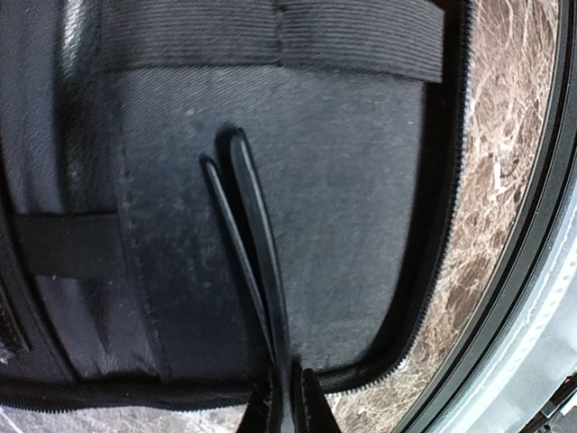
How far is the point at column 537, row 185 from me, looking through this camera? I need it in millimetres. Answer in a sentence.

The point at column 537, row 185 appears at a camera distance of 109 millimetres.

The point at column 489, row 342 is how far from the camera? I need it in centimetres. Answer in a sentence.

From where the picture was taken, the point at column 489, row 342 is about 15.0 centimetres away.

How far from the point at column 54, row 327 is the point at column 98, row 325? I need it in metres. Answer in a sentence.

The point at column 54, row 327 lies at a distance from the point at column 98, row 325 of about 0.016 metres.

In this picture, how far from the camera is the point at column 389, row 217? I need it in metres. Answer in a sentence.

From where the picture was taken, the point at column 389, row 217 is about 0.084 metres away.

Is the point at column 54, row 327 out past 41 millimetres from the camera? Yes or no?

Yes

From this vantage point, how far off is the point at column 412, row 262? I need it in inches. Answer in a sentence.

Along the camera's viewing axis, the point at column 412, row 262 is 3.7 inches out.

